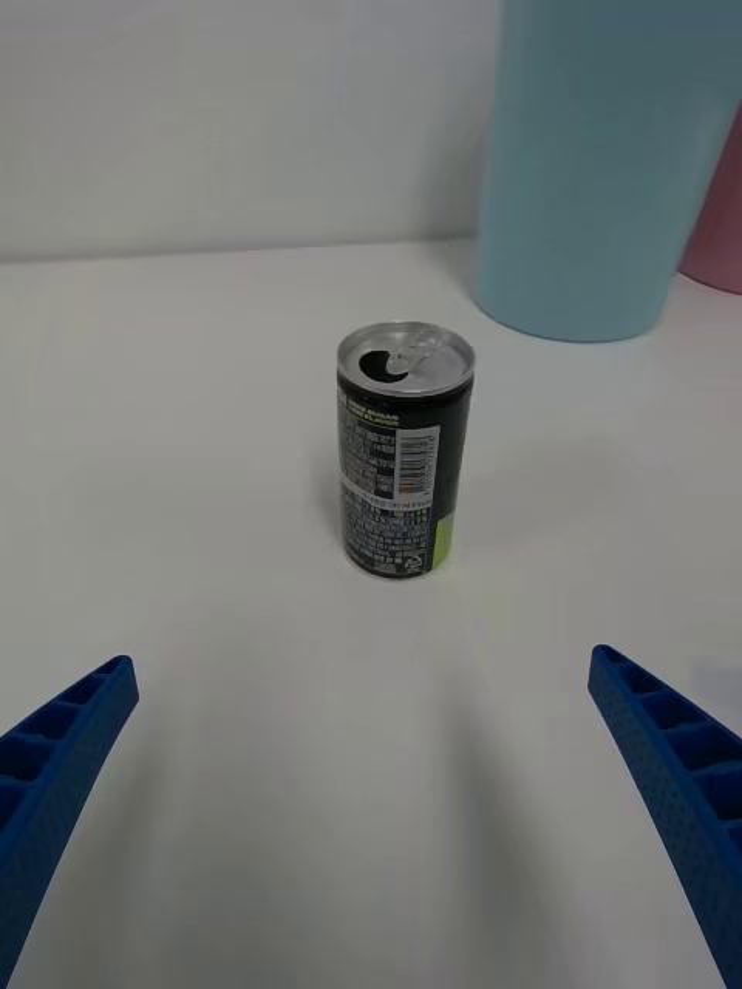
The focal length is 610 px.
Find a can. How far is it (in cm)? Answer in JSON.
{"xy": [402, 410], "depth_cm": 21.5}
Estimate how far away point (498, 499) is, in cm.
31.8
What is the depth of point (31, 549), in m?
0.29
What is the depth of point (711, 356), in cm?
42.9
